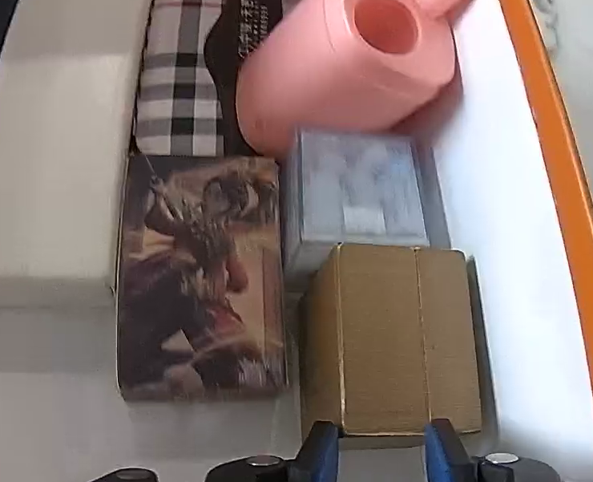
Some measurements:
estimated 3D distance, the picture-printed box located at column 202, row 279 to the white case located at column 54, row 135 (meters) = 0.076
the point at column 40, row 72 z distance from camera (meters) = 0.210
the brown cardboard box located at column 394, row 351 or the picture-printed box located at column 202, row 279 in front = brown cardboard box
which nearer the white case located at column 54, row 135 vs the orange-rimmed box located at column 578, row 207 = orange-rimmed box
camera range to the pink pump bottle located at column 354, row 38 (meters) = 0.171
nearest to cam (the plaid case located at column 198, row 66|the point at column 556, row 228) = point at column 556, row 228
Distance (the pink pump bottle located at column 354, row 38, the point at column 506, row 187) (meters) = 0.063
the point at column 274, row 70 z-depth (meters) = 0.205
